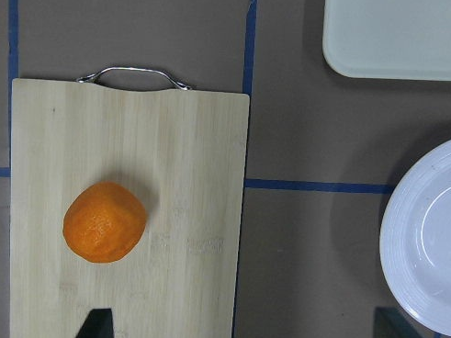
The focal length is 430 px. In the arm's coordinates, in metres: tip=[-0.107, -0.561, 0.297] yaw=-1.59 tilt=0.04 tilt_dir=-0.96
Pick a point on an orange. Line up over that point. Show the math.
Orange: at (106, 221)
Spot straight below the gripper: (211, 195)
Error right in the picture ≈ -0.099 m
Error up in the picture ≈ -0.010 m
Picture right, in the arm's axes = (cos(yaw), sin(yaw)) = (cos(-1.59), sin(-1.59)) = (-0.019, -1.000)
Picture up, in the arm's axes = (-sin(yaw), cos(yaw)) = (1.000, -0.019)
Move = error right · picture right + error up · picture up = -0.099 · (-0.019, -1.000) + (-0.010) · (1.000, -0.019) = (-0.008, 0.099) m
Goal = tip + move = (-0.107, -0.561) + (-0.008, 0.099) = (-0.115, -0.462) m
Distance to move = √((-0.008)² + 0.099²) = 0.099 m
Lined up to begin with (within 0.02 m)? 0.099 ≥ 0.02, so no
